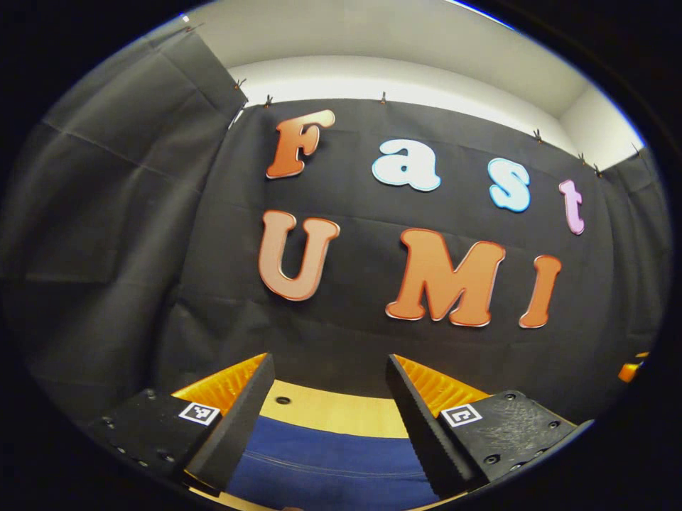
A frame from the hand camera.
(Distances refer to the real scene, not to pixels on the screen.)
A straight line from the point at (377, 208) to the point at (313, 231) would be two hundred thirty-eight millimetres long.
The distance between the lens and the point at (316, 103) is eight hundred sixteen millimetres.
The point at (330, 394) lies at a distance from the point at (316, 103) of about one thousand four hundred twenty-one millimetres.
The difference in camera distance, the point at (330, 394) minus the point at (401, 376), is six hundred forty-eight millimetres.
Along the camera's viewing axis, the point at (292, 237) is seven hundred eighty-nine millimetres out.
Of the two, the point at (219, 376) and the point at (313, 231), the one nearest the camera is the point at (219, 376).
The scene depth at the point at (377, 208) is seven hundred fifty-seven millimetres.
